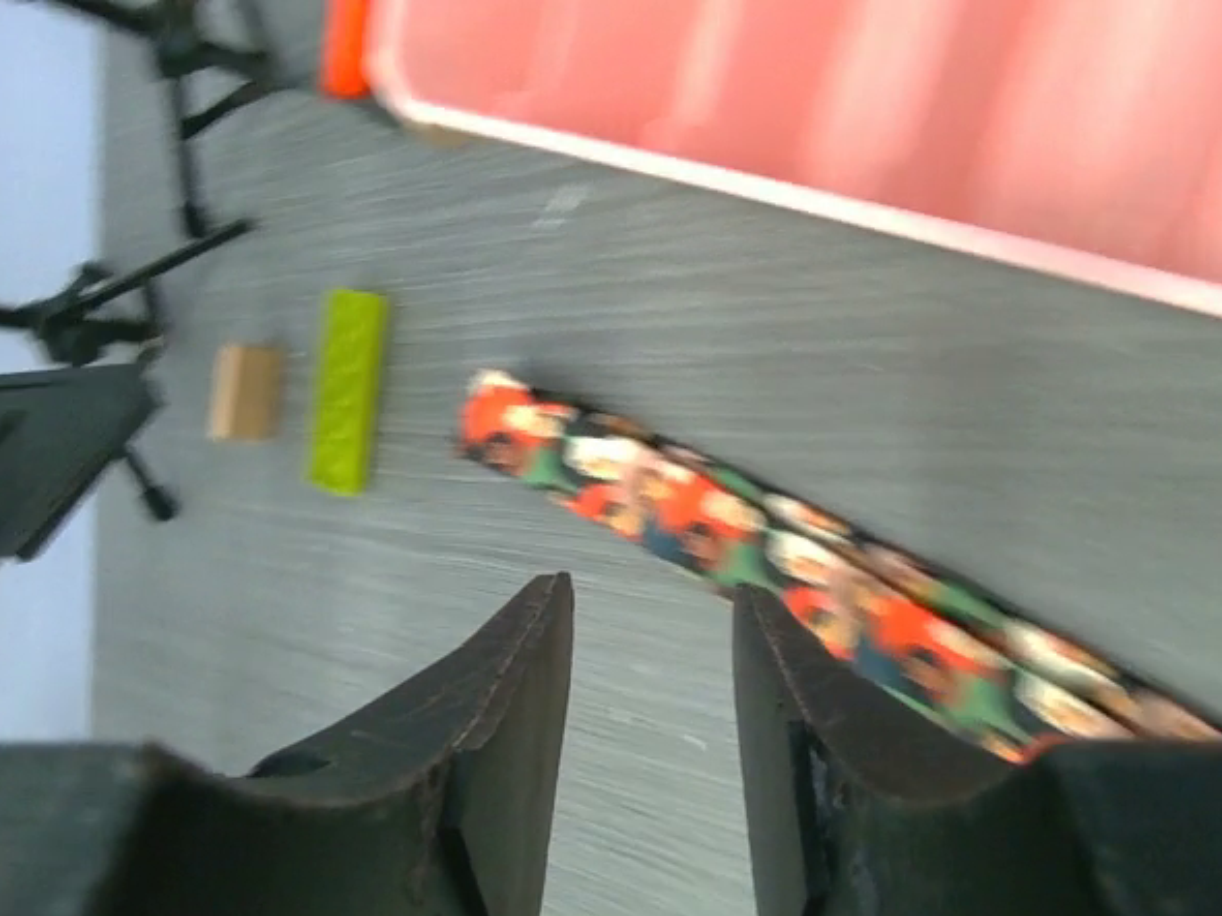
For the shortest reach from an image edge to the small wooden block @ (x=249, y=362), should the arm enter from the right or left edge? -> Left.
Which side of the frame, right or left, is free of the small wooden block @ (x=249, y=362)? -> Right.
